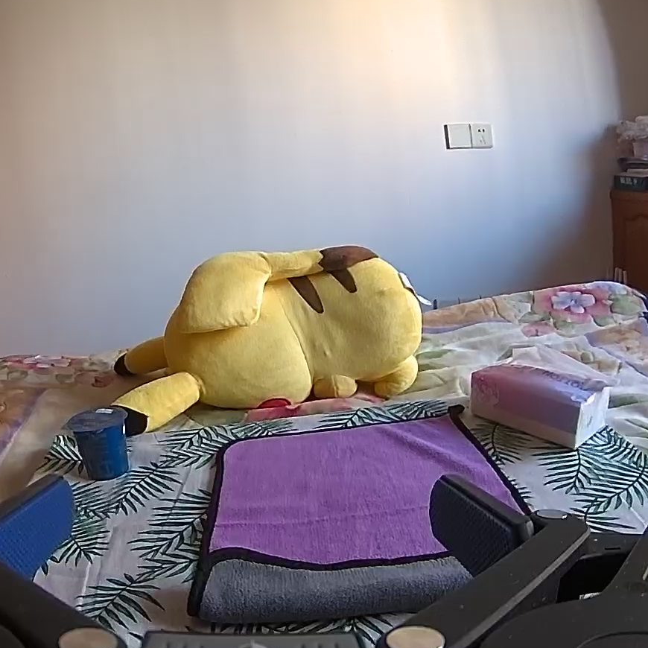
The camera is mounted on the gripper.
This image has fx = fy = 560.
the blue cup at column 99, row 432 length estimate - 8 cm
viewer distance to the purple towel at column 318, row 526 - 47 cm
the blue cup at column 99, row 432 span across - 5 cm
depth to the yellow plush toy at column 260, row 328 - 77 cm
